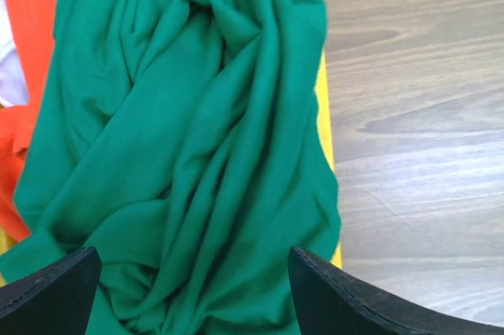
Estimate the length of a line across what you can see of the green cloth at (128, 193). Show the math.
True size ≈ 18.5 cm
Opposite edges: (16, 193), (337, 193)
Apparent size = 337 − 16 = 321 px
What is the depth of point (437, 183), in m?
0.30
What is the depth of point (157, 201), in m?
0.19
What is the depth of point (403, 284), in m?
0.30
